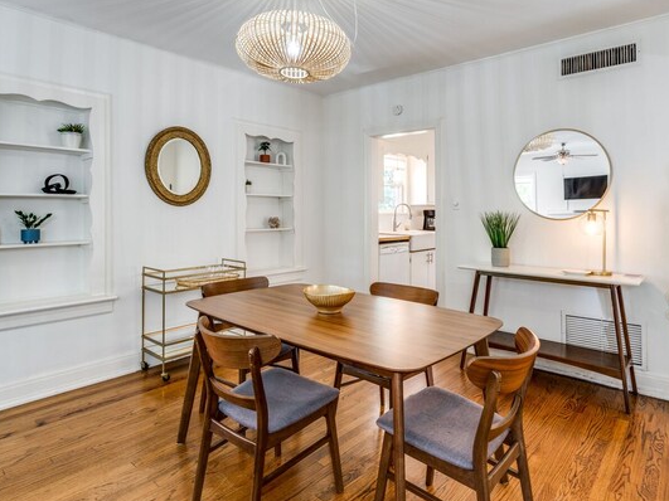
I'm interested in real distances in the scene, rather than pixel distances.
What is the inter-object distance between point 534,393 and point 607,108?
6.83 ft

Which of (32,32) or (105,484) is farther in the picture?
(32,32)

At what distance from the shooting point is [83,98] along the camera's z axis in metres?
3.06

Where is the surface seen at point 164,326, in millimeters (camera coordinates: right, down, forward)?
(-1265, 565, 3256)

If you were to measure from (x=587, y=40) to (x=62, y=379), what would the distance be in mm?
4456

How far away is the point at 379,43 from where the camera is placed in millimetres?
3144

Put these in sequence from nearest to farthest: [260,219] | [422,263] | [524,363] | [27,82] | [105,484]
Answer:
[524,363] → [105,484] → [27,82] → [260,219] → [422,263]

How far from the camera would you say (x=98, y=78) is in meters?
3.13

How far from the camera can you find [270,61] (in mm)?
2003

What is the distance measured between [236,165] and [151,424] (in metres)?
2.27

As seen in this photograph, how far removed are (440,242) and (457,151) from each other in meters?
0.82

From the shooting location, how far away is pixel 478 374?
127 centimetres

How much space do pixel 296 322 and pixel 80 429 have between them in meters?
1.61

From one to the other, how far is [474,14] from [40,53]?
2.89m

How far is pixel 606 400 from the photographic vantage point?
275cm

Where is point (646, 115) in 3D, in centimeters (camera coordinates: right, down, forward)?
(212, -92, 269)

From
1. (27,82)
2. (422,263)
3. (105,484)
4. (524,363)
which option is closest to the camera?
(524,363)

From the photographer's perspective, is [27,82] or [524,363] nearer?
[524,363]

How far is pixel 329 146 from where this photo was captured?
4.64 meters

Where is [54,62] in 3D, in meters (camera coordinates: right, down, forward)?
(-1.90, -1.29, 2.94)

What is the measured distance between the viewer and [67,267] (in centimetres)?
321

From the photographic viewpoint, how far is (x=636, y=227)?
109 inches

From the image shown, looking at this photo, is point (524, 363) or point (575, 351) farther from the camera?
point (575, 351)
